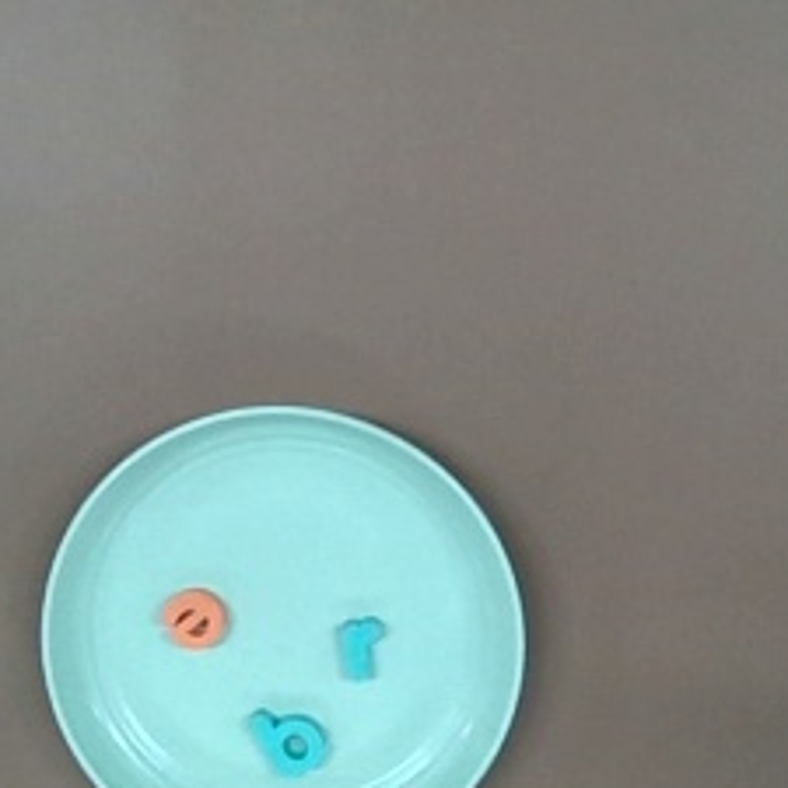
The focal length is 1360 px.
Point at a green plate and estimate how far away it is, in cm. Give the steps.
Location: (274, 758)
Endpoints: (43, 640), (523, 640)
Span in the image = 523 − 43 = 480 px
Physical span ≈ 19.8 cm
Depth = focal length × physical span / span in the image = 1360 × 19.8 / 480 = 56.1 cm
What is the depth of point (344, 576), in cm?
56.9
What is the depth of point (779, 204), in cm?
54.9
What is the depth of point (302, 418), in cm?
54.9
